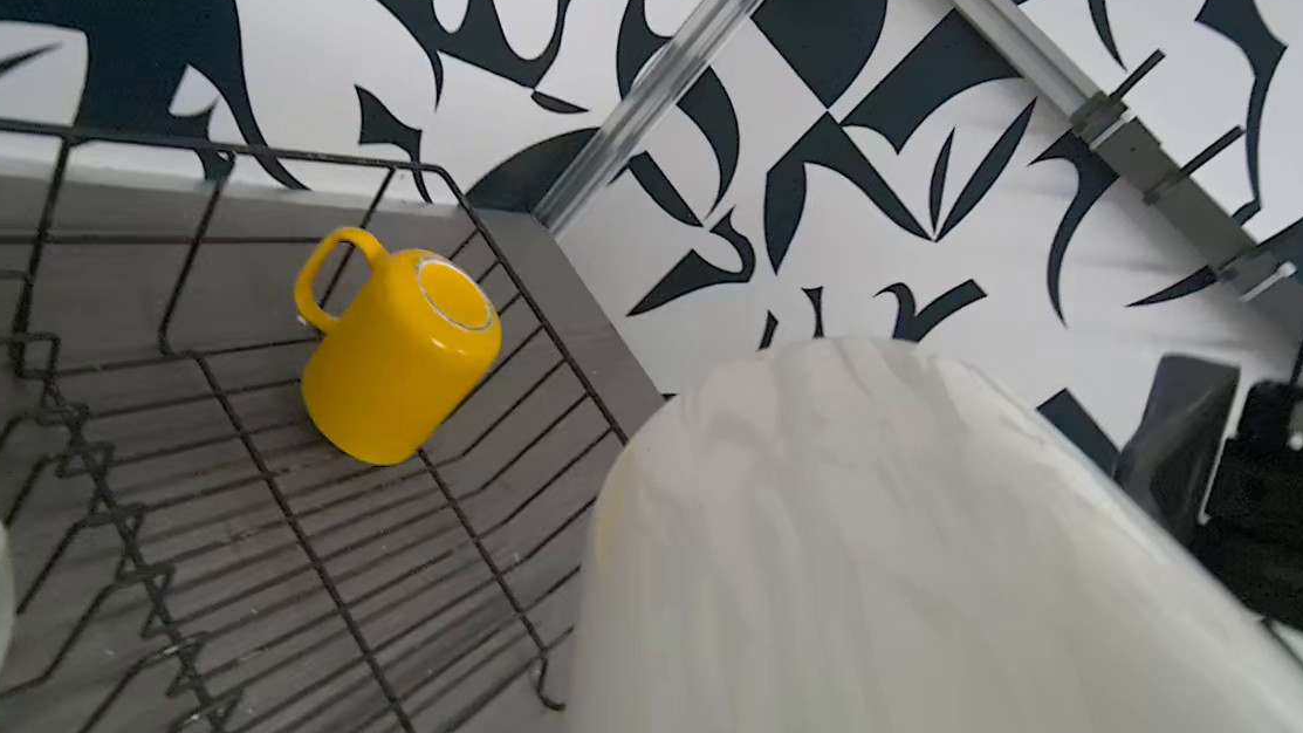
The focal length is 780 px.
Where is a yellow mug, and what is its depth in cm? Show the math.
Location: (404, 354)
Endpoints: (310, 413), (446, 260)
Span in the image = √((446 − 310)² + (413 − 260)²) = 205 px
True span ≈ 11.5 cm
Distance = focal length × true span ÷ span in the image = 780 × 11.5 ÷ 205 = 43.8 cm
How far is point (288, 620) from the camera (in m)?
0.393
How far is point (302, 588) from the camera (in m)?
0.409
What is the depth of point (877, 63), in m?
0.752
